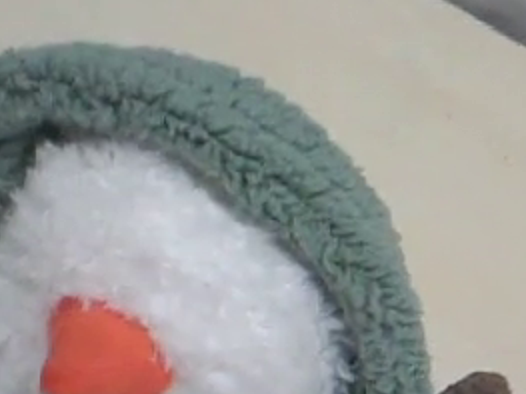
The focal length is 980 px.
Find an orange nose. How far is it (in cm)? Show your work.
Location: (103, 365)
Opposite edges: (48, 349), (169, 369)
Size in the image = sqrt((169 - 48)^2 + (369 - 349)^2) = 123 px
Actual size: about 2.6 cm
Depth = focal length * actual size / size in the image = 980 * 2.6 / 123 = 20.7 cm
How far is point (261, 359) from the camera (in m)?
0.210
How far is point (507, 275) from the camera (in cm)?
43.1
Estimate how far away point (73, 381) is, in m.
0.208
